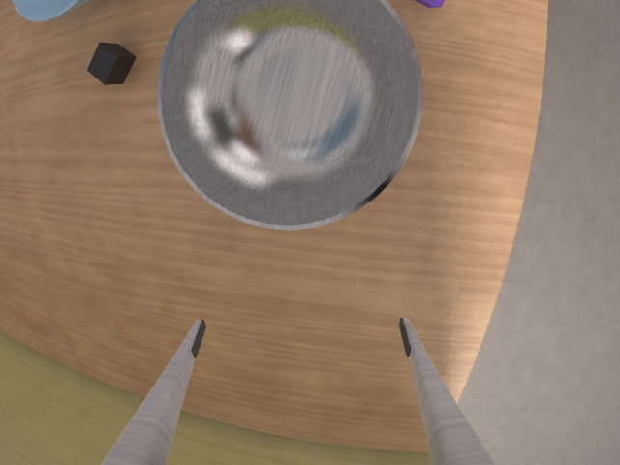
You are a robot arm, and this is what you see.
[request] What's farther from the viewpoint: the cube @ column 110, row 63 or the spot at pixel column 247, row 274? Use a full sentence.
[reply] Checking the cube @ column 110, row 63 against the spot at pixel column 247, row 274, the farther from the camera turns out to be the spot at pixel column 247, row 274.
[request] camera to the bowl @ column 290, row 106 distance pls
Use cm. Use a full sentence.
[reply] The distance between the lens and the bowl @ column 290, row 106 is 22.6 cm.
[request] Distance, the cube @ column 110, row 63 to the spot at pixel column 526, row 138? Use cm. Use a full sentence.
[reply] The straight-line distance between the cube @ column 110, row 63 and the spot at pixel column 526, row 138 is 30.1 cm.
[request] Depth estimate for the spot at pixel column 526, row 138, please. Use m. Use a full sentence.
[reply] Seen from the camera, the spot at pixel column 526, row 138 lies at a depth of 0.204 m.
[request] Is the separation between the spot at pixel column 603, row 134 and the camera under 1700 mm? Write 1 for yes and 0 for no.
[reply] 1
